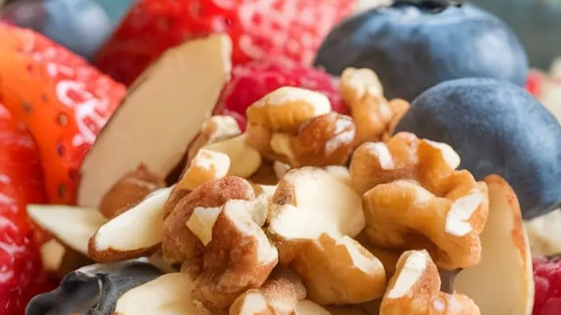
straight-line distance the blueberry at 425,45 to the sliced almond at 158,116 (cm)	2.4
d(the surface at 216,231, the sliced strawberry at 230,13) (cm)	3.9
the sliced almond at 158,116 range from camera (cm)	19.9
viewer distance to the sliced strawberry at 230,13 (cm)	21.4
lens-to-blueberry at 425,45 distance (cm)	20.0
